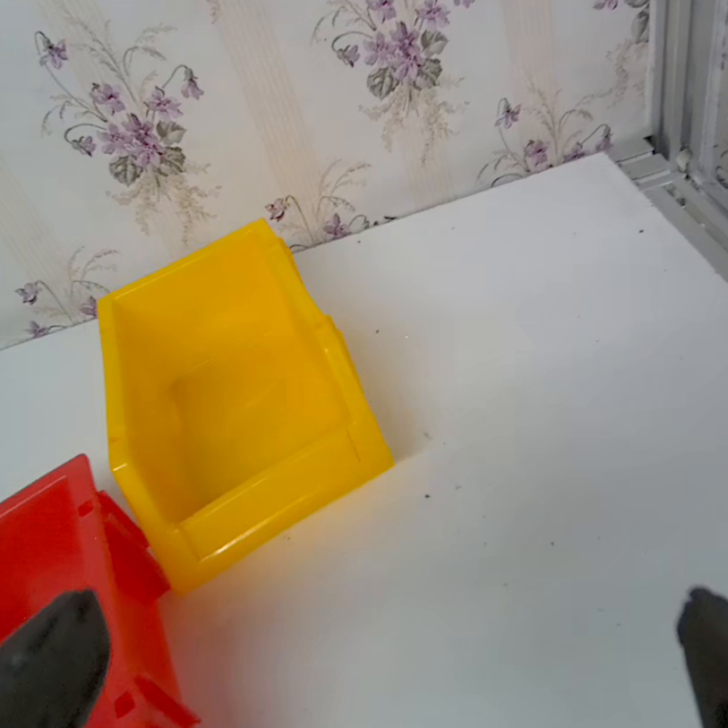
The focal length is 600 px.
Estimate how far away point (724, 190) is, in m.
0.502
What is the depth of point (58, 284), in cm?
53.1
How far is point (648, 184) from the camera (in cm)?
49.8
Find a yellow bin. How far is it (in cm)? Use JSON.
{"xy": [243, 429], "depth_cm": 38.2}
